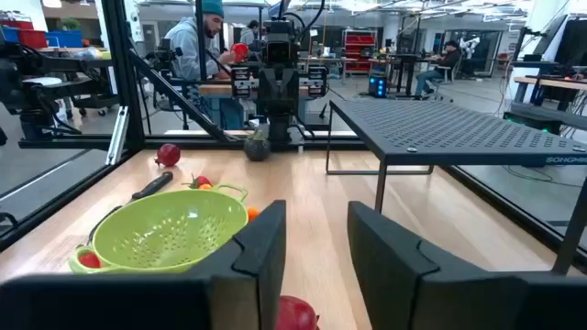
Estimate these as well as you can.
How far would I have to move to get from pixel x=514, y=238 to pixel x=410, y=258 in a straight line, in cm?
46.0 cm

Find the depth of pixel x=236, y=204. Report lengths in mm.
353 mm

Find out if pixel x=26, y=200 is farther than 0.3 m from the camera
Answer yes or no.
yes

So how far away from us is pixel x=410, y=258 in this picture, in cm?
6.5 cm

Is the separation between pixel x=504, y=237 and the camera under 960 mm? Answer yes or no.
yes

